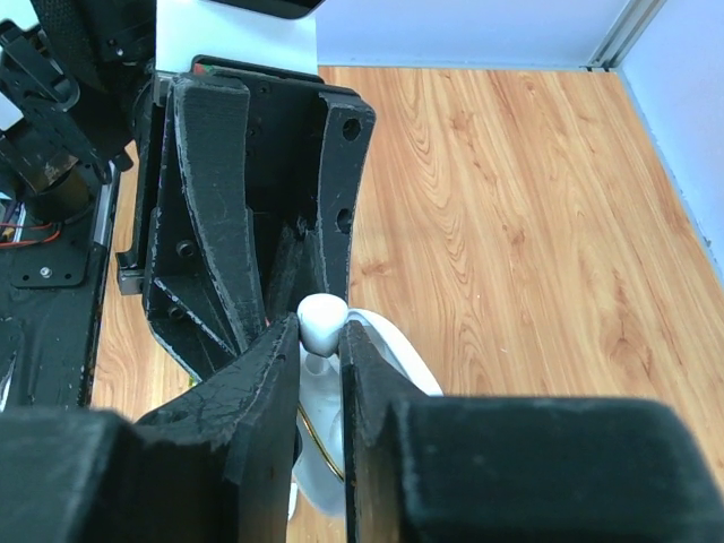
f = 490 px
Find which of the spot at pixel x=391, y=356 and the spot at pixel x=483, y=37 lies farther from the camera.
spot at pixel x=483, y=37
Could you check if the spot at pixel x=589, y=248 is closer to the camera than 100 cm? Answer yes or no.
Yes
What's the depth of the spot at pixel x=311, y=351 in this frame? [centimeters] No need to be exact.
14
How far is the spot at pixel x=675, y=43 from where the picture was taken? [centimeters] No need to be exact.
68
